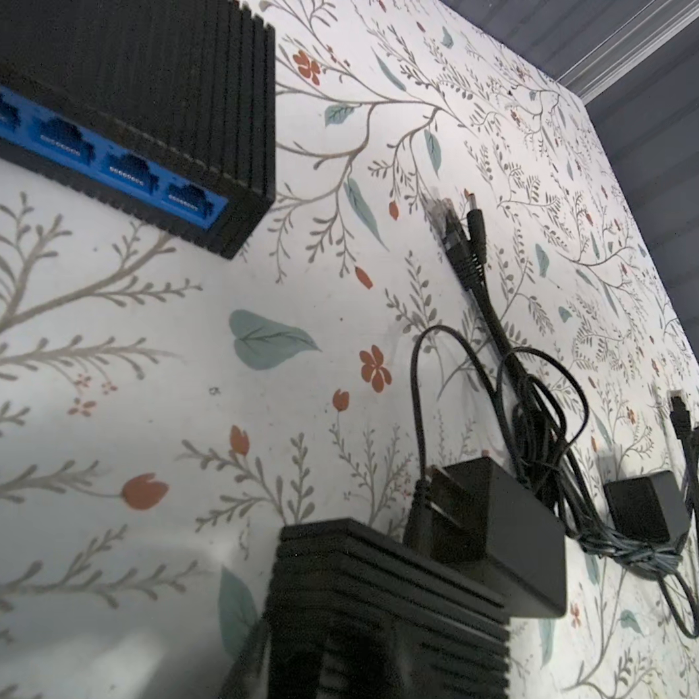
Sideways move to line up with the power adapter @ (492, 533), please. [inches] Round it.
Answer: right: 2
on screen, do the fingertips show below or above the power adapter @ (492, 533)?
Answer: below
